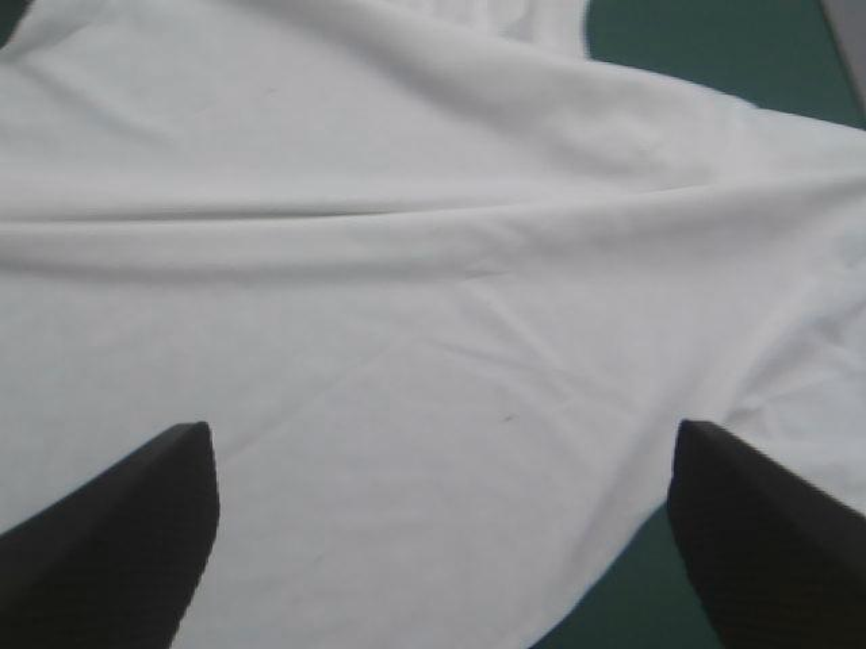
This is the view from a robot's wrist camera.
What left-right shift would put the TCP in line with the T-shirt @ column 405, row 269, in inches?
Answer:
0.6 in to the left
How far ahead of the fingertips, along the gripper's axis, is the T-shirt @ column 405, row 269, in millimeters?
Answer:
228 mm
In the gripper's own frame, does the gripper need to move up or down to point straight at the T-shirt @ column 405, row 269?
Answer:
down
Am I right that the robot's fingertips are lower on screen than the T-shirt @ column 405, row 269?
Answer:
yes
